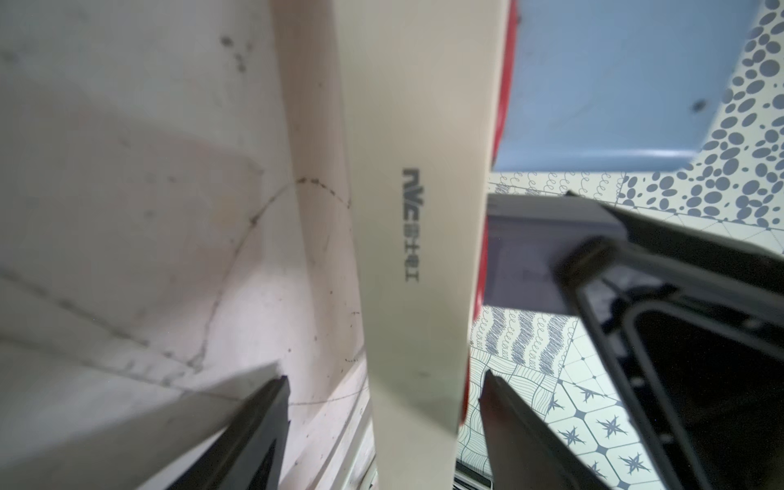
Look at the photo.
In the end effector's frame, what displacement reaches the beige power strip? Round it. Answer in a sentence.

Seen from the gripper's frame, the fingertips reach the beige power strip by moving 0 inches right, 4 inches up and 0 inches back.

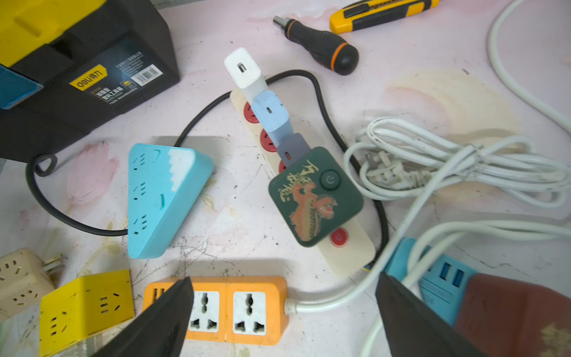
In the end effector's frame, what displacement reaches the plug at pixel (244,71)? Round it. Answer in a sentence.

Seen from the gripper's frame, the fingertips reach the plug at pixel (244,71) by moving 2 inches left, 3 inches up and 6 inches forward.

